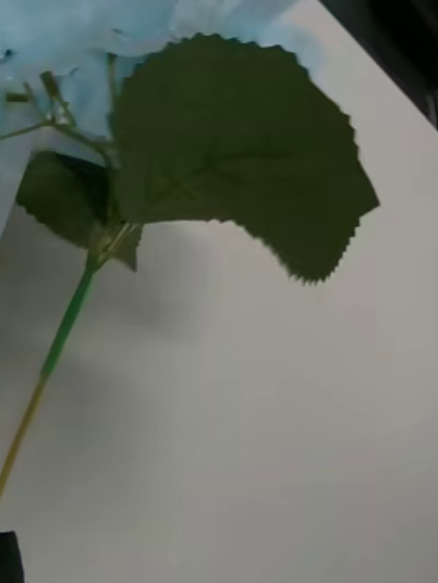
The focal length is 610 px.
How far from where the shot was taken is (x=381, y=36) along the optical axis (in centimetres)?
268.6

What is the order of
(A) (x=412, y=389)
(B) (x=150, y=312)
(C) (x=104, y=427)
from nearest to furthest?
(C) (x=104, y=427) → (B) (x=150, y=312) → (A) (x=412, y=389)

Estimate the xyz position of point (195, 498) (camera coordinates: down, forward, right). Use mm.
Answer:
(102, 307, -11)

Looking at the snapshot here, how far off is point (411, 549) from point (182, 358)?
254 mm

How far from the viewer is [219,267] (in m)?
0.358

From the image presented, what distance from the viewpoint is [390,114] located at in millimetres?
612

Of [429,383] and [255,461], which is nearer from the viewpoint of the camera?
[255,461]

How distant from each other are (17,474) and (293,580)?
182mm

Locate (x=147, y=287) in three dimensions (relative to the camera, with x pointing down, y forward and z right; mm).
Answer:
(-2, 313, -36)

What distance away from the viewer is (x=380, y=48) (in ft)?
8.649

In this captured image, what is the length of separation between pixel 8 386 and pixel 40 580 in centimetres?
7.5

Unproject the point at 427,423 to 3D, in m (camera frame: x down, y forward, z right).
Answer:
(0.112, 0.514, 0.178)

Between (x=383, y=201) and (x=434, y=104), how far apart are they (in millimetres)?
2668

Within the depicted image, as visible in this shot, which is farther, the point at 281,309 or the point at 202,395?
the point at 281,309

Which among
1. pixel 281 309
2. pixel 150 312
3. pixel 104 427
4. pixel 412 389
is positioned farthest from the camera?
pixel 412 389

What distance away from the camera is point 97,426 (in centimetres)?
27.5

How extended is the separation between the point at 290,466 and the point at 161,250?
0.152m

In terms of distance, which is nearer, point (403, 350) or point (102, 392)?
point (102, 392)

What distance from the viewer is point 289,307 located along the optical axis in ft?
1.316

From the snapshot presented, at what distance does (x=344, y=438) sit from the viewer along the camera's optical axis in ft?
1.364

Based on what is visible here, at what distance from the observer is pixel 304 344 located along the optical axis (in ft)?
1.327

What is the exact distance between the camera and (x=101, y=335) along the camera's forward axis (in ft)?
0.938

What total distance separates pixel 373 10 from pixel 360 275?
2.609 m
